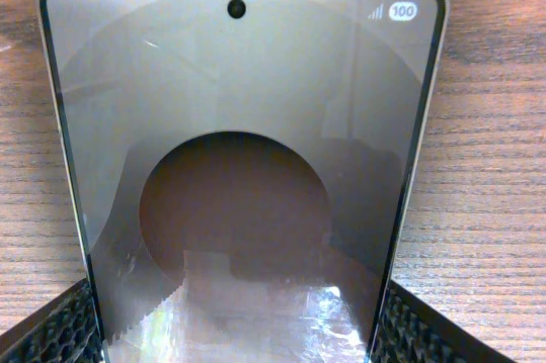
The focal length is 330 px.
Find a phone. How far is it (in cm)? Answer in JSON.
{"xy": [241, 103], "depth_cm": 7.4}
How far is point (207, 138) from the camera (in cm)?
7.8
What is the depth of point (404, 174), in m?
0.082
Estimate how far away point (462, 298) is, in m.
0.097
